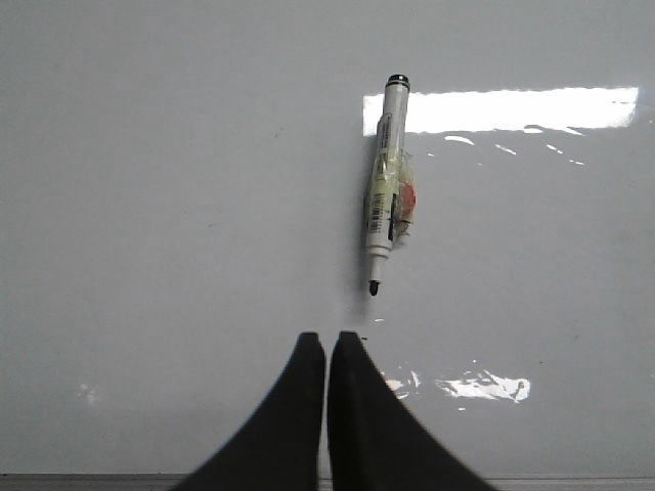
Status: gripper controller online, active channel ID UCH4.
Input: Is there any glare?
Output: Yes, bright glare reflects off the surface near the top right and lower down.
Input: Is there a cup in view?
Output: No, there's no cup in view.
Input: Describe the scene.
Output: A white marker with a dark tip is against a plain grey, slightly glossy surface, with a small clear and reddish item tucked behind it. Bright reflections show on the surface above and below the marker. A dark pointed shape, likely part of the gripper, rises from the bottom edge.
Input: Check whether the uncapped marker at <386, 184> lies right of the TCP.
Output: yes
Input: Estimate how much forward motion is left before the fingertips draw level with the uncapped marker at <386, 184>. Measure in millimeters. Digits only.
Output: 178
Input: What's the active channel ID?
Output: It's UCH4.
